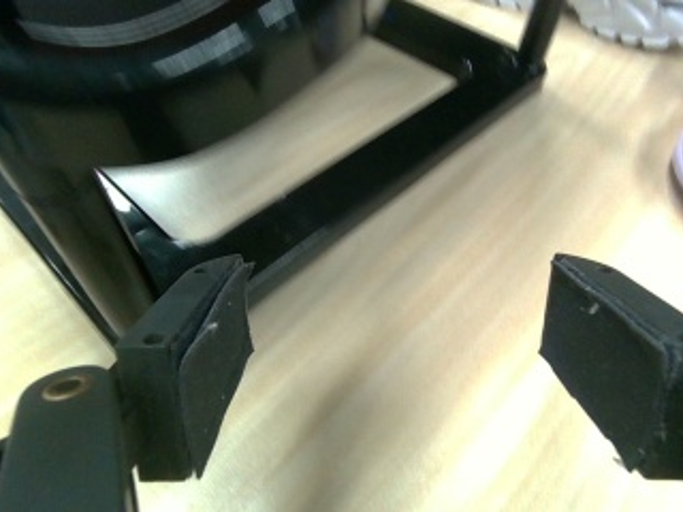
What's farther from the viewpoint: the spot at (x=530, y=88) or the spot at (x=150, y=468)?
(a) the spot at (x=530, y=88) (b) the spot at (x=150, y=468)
a
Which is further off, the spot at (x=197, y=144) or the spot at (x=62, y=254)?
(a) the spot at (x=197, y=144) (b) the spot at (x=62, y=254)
b
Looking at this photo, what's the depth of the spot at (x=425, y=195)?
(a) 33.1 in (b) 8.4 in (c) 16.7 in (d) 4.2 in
b
